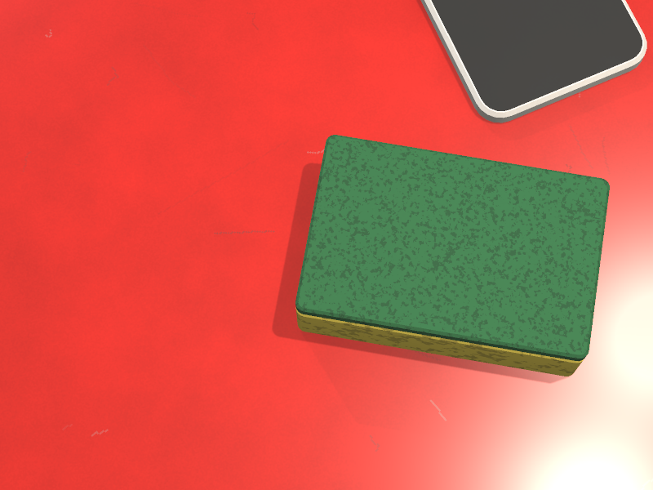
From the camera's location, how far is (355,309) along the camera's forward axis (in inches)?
19.47

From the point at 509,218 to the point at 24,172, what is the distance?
18.3cm

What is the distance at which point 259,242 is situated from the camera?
53.5 centimetres

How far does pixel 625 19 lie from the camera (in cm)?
55.2

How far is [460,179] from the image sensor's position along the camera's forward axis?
50.8cm

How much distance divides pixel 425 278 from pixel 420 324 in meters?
0.02

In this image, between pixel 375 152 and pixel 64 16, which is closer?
pixel 375 152

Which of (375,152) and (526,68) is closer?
(375,152)

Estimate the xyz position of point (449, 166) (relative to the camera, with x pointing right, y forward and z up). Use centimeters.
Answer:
(4.3, 51.0, 2.8)

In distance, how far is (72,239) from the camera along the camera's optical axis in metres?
0.54

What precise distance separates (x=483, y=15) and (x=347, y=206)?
0.10m

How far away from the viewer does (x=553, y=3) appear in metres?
0.56

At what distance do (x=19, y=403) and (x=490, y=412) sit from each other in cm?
16.8

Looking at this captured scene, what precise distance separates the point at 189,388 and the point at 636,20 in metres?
0.22

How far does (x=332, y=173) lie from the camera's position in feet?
1.67

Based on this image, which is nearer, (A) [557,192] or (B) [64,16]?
(A) [557,192]

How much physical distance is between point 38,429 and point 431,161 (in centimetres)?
16.9

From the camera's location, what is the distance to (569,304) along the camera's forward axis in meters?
0.49

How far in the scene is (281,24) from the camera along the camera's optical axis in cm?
56.2

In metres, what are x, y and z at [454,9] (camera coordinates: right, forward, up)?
(0.049, 0.554, 0.090)

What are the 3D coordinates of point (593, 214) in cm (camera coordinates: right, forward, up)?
(9.3, 50.4, 1.1)
